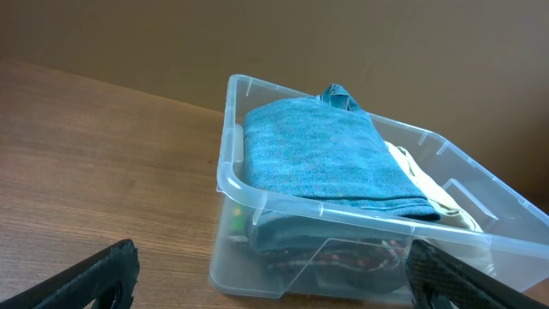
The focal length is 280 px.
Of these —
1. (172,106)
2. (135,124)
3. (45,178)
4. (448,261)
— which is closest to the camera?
(448,261)

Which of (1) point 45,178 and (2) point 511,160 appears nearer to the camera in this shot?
(1) point 45,178

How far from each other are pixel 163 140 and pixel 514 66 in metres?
0.720

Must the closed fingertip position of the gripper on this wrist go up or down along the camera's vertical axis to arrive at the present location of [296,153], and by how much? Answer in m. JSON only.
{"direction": "up", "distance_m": 0.036}

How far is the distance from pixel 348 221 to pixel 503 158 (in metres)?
0.769

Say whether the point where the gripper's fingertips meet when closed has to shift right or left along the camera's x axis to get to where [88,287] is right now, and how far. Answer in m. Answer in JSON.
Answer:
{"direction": "left", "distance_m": 0.047}

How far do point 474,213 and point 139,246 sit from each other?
0.436 m

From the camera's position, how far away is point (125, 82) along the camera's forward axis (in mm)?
553

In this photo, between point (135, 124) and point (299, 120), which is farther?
point (135, 124)

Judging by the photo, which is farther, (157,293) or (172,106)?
(172,106)

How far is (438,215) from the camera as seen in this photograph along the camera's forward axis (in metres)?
0.228

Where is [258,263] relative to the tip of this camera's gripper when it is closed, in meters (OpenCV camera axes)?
(-0.014, 0.059, 0.144)

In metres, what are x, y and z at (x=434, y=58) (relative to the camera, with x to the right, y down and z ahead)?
(0.323, -0.197, 0.565)

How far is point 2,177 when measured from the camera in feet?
0.958

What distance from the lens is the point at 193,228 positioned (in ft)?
1.040

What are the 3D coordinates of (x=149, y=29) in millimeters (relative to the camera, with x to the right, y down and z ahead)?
(-230, -228, 500)

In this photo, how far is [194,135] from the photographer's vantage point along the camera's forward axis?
1.605ft

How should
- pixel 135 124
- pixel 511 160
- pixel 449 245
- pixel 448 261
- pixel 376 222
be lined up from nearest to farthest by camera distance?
pixel 448 261 → pixel 376 222 → pixel 449 245 → pixel 135 124 → pixel 511 160

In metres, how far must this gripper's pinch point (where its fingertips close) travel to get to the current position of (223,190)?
0.100

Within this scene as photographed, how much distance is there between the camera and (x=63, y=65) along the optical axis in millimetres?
526

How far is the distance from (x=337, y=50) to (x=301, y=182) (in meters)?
0.388

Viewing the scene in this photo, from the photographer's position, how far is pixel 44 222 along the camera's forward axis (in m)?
0.265

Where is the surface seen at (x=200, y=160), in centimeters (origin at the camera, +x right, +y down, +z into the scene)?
(-11.8, 0.7, 43.3)

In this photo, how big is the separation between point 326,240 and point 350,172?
2.83 inches

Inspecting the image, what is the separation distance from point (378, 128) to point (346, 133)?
179 millimetres

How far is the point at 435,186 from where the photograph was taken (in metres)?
0.381

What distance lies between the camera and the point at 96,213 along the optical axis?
292 millimetres
